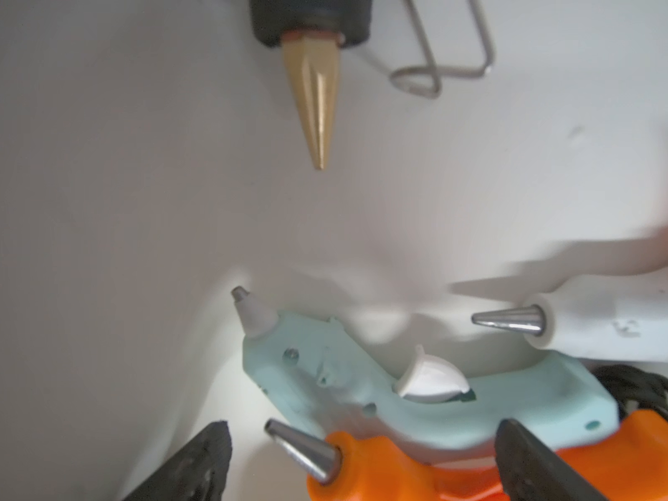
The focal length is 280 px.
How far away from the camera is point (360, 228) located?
10.4cm

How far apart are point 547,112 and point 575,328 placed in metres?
0.073

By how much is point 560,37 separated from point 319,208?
81 mm

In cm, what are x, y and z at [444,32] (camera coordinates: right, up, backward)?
(3.0, 5.4, -7.7)

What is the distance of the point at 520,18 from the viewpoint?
0.075 m

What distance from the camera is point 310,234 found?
105 millimetres

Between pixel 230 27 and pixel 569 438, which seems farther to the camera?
pixel 569 438

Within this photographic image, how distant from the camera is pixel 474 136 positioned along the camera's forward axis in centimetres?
8.8

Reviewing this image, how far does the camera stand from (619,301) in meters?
0.099

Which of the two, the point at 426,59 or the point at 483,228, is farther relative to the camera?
the point at 483,228

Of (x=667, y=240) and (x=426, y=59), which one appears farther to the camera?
(x=667, y=240)

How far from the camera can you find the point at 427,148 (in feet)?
0.295

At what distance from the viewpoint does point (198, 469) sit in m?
0.077

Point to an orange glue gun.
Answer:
(379,472)

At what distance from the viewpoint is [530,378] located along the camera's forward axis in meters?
0.116

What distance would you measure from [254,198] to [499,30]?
0.084m

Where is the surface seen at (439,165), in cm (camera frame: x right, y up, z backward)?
(3.5, 2.6, -9.2)
